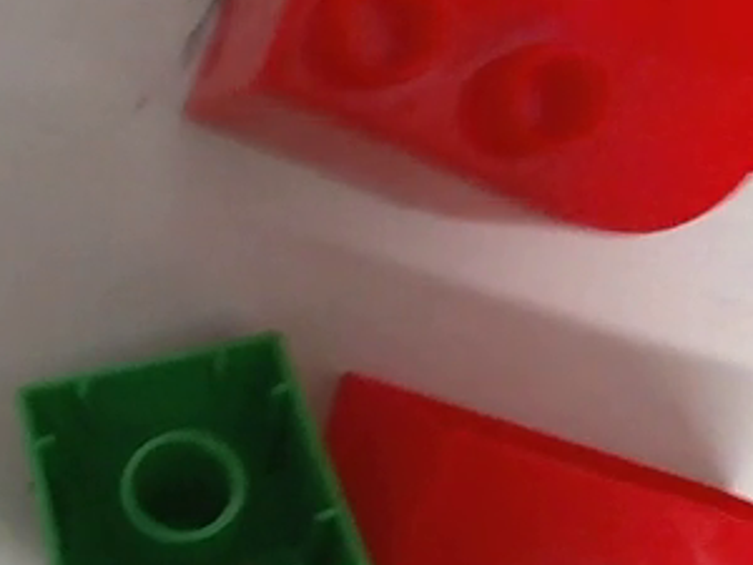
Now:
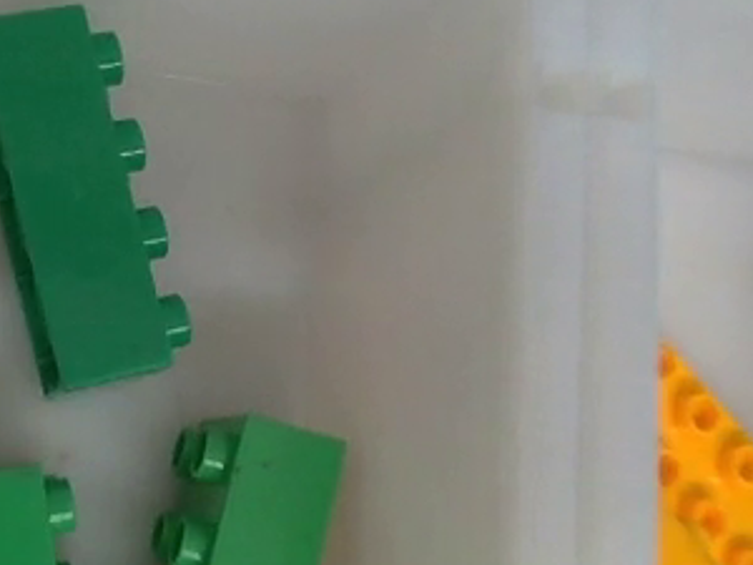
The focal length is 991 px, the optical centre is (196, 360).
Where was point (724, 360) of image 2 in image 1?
out of view
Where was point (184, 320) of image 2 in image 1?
out of view
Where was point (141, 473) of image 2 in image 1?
out of view
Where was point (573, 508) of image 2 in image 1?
out of view
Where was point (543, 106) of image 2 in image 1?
out of view
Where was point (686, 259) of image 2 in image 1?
out of view
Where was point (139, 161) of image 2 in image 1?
out of view
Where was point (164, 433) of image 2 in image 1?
out of view
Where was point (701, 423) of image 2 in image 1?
out of view
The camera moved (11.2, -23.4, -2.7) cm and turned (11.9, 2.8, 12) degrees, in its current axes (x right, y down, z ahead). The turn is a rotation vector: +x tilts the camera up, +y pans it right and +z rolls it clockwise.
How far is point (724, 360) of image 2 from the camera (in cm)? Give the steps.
In image 1: out of view, so can't triangulate
Depth by eye ≈ 23.1 cm
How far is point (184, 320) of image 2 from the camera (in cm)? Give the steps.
In image 1: out of view, so can't triangulate
Depth by eye ≈ 17.0 cm
